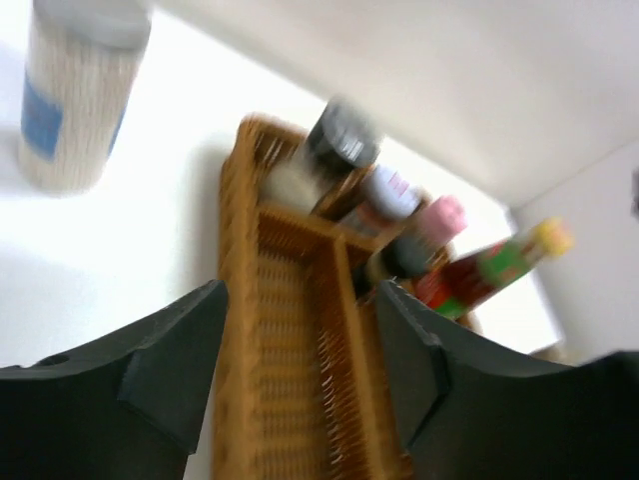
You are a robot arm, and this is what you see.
How far do the fingertips need to slide left or right to match up with the white cylinder at pixel column 87, row 44?
(A) right by 11.5 centimetres (B) left by 11.5 centimetres
(B)
How far do the fingertips need to slide left or right to match up with the black-lidded jar at pixel column 404, row 259?
(A) left by 8.3 centimetres (B) right by 8.3 centimetres
(B)
Robot, how far forward along the gripper's pointing direction is the white cylinder at pixel column 87, row 44 from your fingertips?
(A) 6.4 centimetres (B) 13.0 centimetres
(B)
